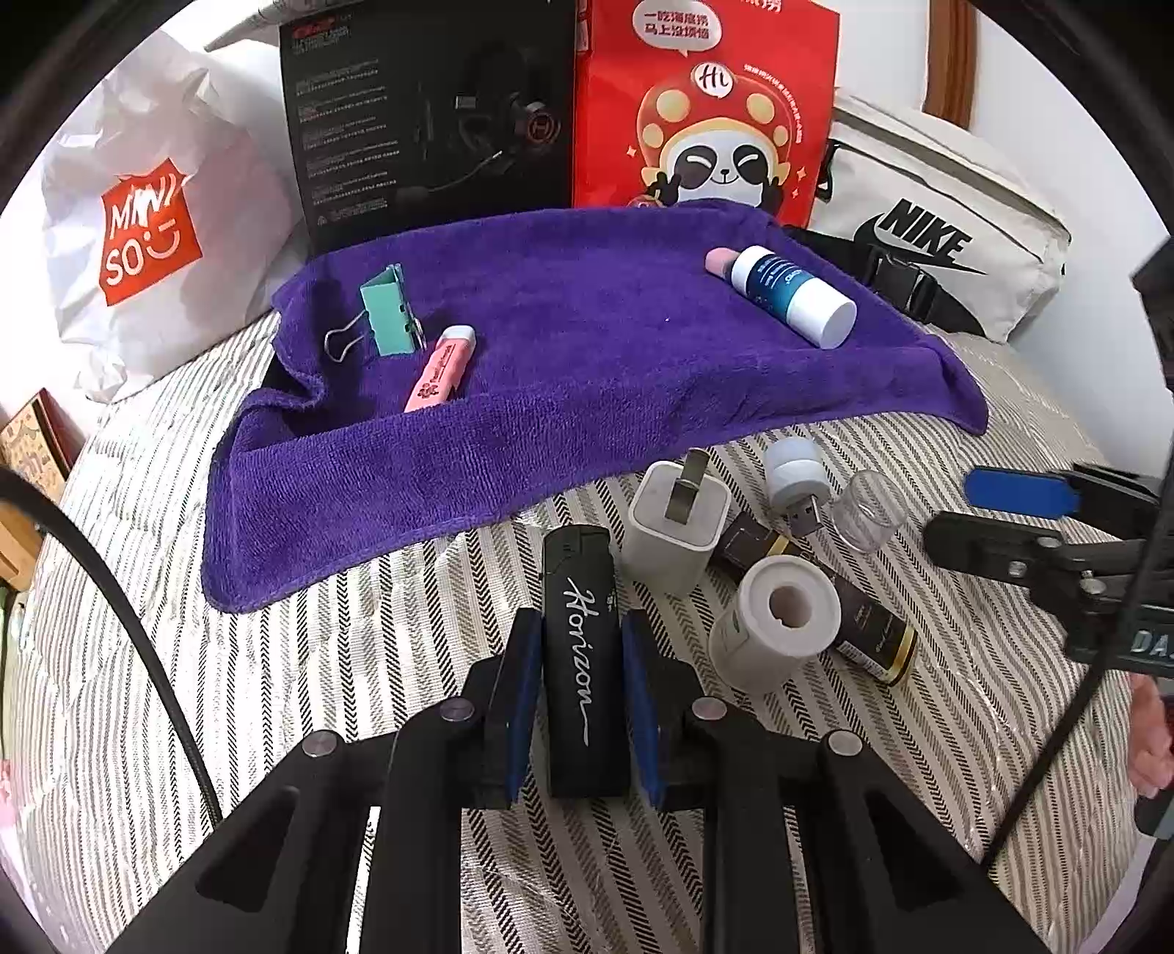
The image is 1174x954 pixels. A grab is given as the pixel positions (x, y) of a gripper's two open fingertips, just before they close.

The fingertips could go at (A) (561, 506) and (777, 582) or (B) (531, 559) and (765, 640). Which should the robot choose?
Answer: A

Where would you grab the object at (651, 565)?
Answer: [[598, 512], [744, 564]]

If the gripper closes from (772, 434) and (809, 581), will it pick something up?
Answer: No

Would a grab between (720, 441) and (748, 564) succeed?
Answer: No

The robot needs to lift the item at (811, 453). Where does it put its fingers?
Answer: [[738, 503], [834, 495]]

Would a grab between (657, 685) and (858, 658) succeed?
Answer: Yes

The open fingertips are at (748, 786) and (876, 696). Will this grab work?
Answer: No

